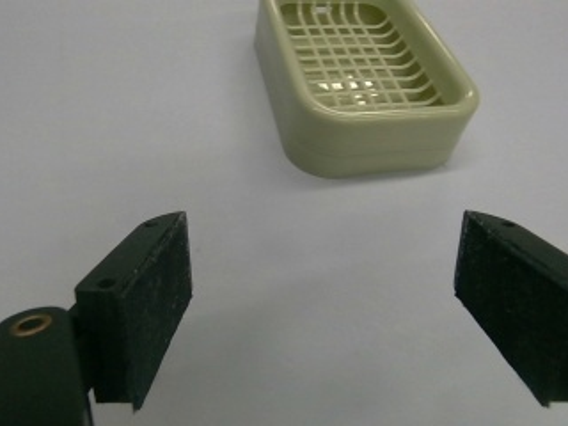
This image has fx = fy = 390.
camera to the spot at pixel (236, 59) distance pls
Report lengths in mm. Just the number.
218
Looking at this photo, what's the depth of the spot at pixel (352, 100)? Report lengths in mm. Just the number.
182
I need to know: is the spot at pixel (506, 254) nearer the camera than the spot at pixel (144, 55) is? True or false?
True
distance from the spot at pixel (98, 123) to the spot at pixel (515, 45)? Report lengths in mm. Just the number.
267
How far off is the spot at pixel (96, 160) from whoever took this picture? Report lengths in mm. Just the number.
165
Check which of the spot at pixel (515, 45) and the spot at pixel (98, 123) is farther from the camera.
spot at pixel (515, 45)
